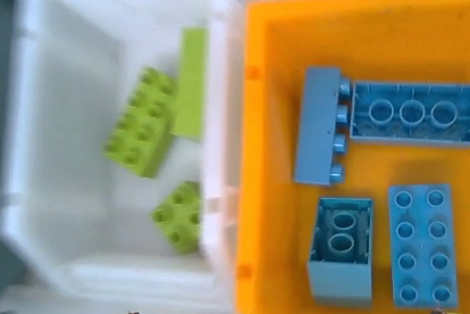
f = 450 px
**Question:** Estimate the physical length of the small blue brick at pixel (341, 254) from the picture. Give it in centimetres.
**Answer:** 5.7 centimeters

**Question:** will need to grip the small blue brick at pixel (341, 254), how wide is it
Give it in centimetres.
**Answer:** 3.1 centimeters

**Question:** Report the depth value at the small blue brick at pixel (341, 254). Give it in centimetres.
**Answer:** 22.8 centimeters

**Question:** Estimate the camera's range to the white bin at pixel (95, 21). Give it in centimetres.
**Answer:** 27.4 centimeters

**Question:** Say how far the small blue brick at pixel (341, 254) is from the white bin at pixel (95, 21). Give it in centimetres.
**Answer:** 20.3 centimeters

